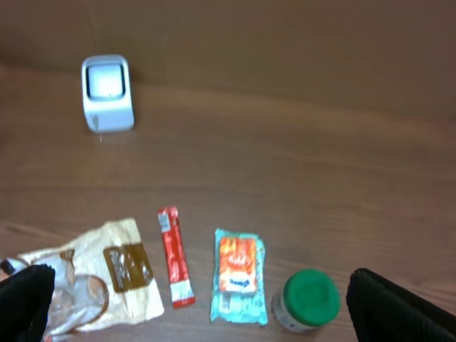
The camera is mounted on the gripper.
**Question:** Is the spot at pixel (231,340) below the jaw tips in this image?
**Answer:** yes

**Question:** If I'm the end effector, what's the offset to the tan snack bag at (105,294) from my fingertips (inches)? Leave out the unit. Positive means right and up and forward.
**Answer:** [-5.3, -10.3, 9.5]

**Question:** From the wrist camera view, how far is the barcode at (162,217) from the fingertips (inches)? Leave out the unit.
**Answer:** 16.7

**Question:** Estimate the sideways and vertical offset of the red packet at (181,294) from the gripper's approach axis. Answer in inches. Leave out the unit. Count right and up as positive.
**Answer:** [-1.2, -10.9]

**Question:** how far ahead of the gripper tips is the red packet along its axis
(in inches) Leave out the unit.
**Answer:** 10.2

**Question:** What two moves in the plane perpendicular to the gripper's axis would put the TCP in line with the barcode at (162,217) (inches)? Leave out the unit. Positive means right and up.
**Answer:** [-2.6, -8.4]

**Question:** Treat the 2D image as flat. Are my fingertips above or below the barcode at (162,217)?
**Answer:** below

